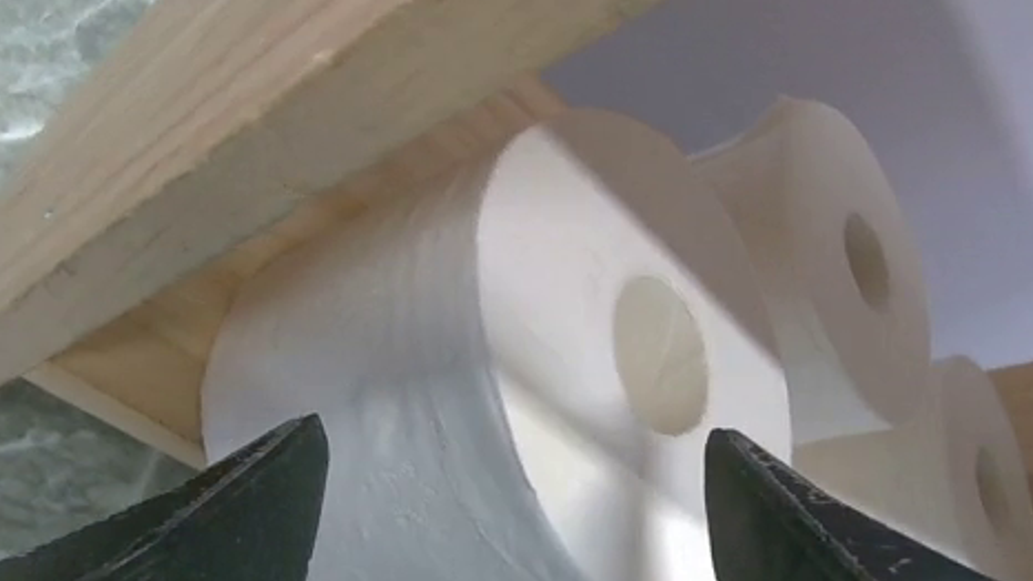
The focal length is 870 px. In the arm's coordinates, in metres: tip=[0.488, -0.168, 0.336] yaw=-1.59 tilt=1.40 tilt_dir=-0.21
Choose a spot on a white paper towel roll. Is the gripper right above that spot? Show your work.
White paper towel roll: at (517, 358)
Where the gripper would land: (496, 450)
Offset right in the image ≈ -0.002 m
Offset up in the image ≈ 0.015 m
Image right, in the arm's axes = (cos(yaw), sin(yaw)) = (cos(-1.59), sin(-1.59)) = (-0.019, -1.000)
Image up, in the arm's axes = (-sin(yaw), cos(yaw)) = (1.000, -0.019)
Move = offset right × image right + offset up × image up = -0.002 × (-0.019, -1.000) + 0.015 × (1.000, -0.019) = (0.015, 0.002) m
New position = tip + move = (0.488, -0.168) + (0.015, 0.002) = (0.503, -0.166) m
Distance to move = √(0.015² + 0.002²) = 0.015 m
Lined up (within 0.02 m)? 0.015 < 0.02, so yes
